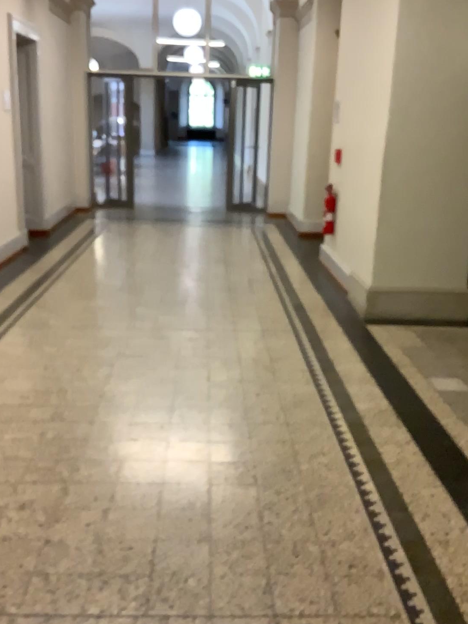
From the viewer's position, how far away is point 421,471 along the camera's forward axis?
3124 mm

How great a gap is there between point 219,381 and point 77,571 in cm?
186

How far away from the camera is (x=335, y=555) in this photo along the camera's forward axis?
251cm

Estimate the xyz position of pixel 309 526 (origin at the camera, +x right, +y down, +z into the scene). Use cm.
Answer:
(29, 83, 269)

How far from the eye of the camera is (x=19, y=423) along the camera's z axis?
11.4ft

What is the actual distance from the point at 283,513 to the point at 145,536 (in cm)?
56

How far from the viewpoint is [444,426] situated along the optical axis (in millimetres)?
3563

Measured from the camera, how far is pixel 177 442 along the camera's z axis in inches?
131

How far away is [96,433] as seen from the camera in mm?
3400

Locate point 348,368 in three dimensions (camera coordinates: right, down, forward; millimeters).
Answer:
(719, 359, 4366)

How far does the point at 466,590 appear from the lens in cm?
233

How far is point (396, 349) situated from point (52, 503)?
2803 mm

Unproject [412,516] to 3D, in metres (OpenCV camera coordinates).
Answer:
(0.71, 0.81, 2.76)

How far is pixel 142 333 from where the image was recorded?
4.93m

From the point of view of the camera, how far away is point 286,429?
11.5 ft
